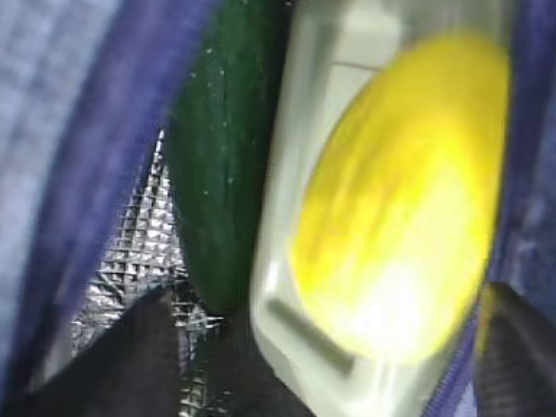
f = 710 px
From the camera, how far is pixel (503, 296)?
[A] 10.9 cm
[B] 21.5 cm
A
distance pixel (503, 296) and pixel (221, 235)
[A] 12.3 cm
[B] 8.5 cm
A
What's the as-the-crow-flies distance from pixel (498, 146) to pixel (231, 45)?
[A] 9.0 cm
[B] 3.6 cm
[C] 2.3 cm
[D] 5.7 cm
A
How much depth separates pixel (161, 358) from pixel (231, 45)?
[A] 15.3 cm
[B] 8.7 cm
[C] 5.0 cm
B
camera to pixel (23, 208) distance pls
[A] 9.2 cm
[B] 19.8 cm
A
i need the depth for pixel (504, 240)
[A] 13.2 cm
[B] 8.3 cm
A
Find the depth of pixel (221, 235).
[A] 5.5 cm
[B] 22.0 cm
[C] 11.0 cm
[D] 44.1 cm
B
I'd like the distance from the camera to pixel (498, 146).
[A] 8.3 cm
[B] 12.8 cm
B
